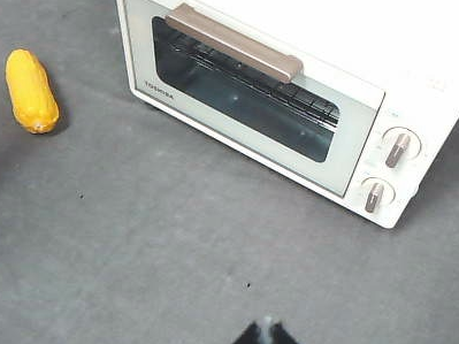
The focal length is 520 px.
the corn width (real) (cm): 4.9
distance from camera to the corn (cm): 61.6
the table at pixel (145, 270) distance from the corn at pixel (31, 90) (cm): 26.5
